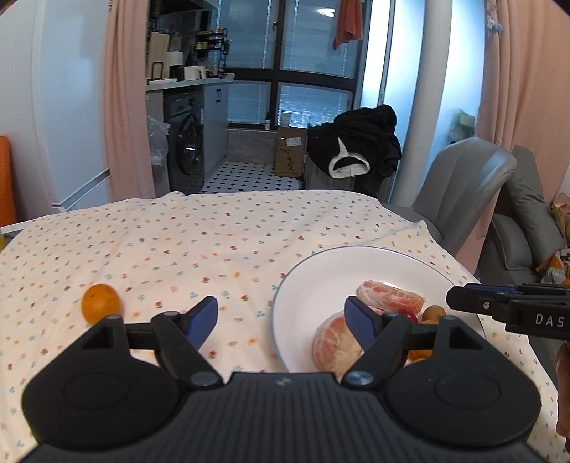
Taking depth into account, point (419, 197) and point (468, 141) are 37 centimetres apart.
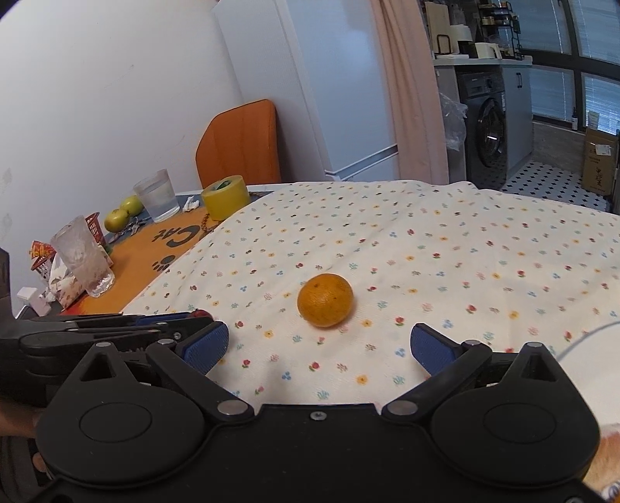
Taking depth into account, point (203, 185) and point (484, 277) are 120 centimetres apart.
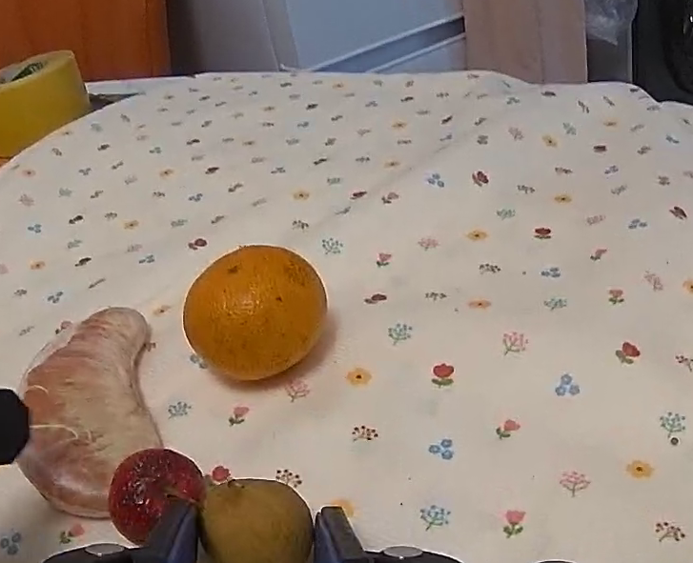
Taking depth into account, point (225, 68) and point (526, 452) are 96 centimetres apart.
